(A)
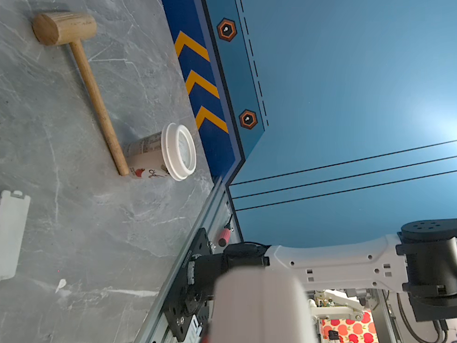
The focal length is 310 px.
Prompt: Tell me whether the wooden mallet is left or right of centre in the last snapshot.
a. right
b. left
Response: b

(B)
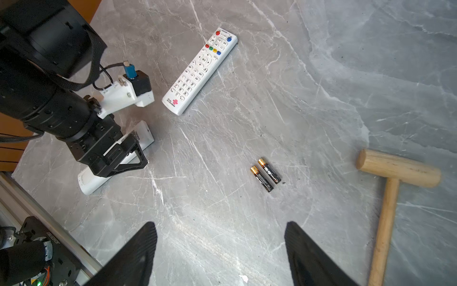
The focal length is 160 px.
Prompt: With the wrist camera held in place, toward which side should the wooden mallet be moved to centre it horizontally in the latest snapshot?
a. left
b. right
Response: a

